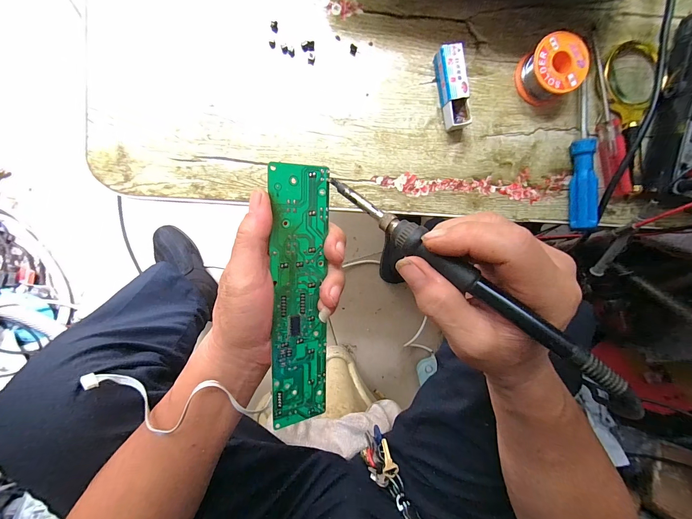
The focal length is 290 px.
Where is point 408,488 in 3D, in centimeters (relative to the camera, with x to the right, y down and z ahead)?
(8.1, 29.7, 38.1)

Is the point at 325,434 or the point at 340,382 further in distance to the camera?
the point at 340,382

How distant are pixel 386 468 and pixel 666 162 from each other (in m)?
0.48

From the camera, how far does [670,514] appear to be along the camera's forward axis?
59.6cm

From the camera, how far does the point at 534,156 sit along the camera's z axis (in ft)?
1.01

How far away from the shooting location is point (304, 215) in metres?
0.22

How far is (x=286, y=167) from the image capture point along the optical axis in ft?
0.67

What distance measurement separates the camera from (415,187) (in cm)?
30.0

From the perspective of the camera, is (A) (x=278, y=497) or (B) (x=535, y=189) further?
(A) (x=278, y=497)

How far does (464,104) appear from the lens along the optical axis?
28.4 centimetres

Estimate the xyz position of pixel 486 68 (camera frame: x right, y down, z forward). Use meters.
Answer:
(0.142, -0.194, 0.298)

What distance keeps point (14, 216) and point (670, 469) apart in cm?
152.6

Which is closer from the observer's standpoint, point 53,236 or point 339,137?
point 339,137

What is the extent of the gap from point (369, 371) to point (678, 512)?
667 millimetres

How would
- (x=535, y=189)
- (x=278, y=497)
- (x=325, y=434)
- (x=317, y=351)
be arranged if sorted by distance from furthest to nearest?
(x=325, y=434), (x=278, y=497), (x=535, y=189), (x=317, y=351)

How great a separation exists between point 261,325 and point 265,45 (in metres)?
0.26

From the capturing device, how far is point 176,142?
27.5cm

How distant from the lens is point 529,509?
26.9cm

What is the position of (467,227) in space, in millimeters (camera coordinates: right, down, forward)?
(67, -18, 162)

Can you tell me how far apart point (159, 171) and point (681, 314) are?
0.92 m

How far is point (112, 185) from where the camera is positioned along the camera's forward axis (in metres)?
0.27

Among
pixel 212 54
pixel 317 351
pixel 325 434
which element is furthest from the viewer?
pixel 325 434

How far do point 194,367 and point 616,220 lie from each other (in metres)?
0.45
